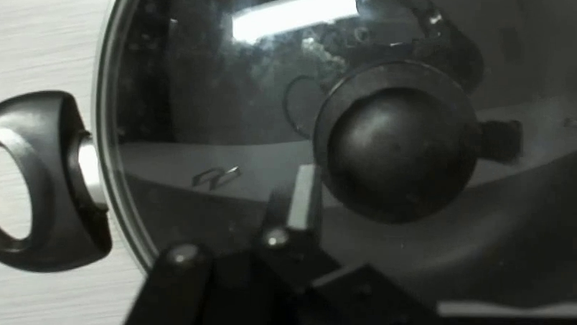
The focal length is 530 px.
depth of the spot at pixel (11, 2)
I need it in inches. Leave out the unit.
13.2
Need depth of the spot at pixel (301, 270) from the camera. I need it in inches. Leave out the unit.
4.2
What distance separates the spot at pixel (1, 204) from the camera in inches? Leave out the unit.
14.7
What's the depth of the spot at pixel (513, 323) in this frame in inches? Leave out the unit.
3.6
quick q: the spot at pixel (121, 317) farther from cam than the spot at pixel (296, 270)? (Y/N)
Y
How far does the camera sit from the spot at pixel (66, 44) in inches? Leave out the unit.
13.2
